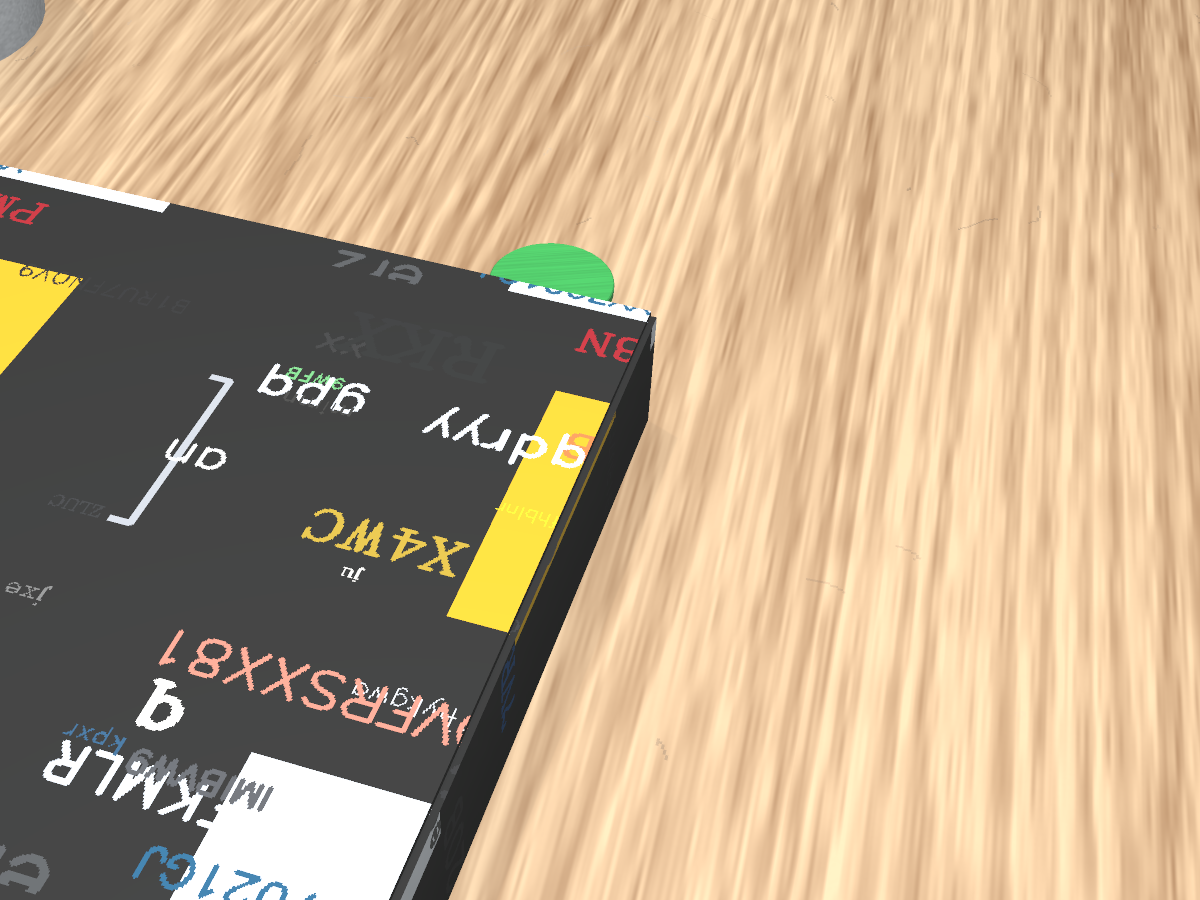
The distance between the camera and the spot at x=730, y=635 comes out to 9 in.
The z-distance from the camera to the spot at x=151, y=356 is 10 in.
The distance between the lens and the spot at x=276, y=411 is 9 in.
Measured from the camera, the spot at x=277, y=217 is 12 in away.
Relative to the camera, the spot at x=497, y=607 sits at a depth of 8 in.
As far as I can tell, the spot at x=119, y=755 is 8 in from the camera.
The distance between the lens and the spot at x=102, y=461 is 9 in.
